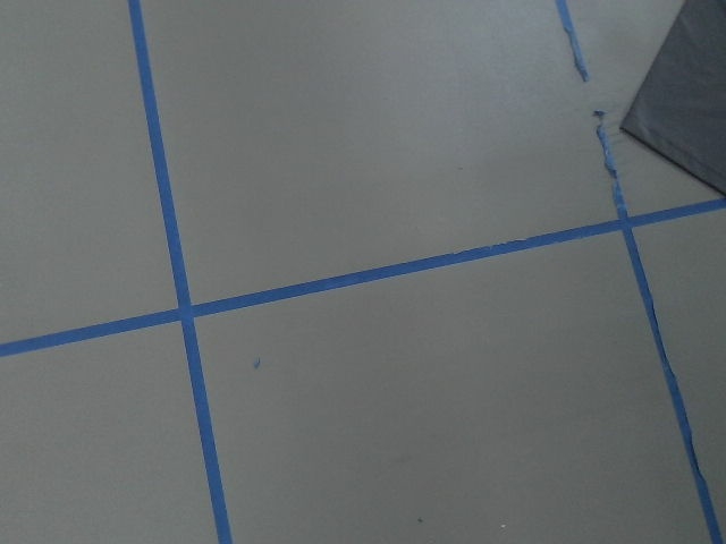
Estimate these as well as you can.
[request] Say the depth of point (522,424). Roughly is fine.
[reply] about 452mm
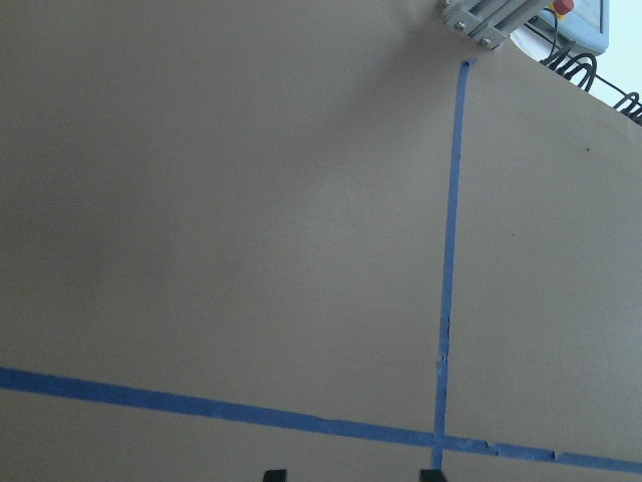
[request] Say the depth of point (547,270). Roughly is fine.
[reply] about 442mm
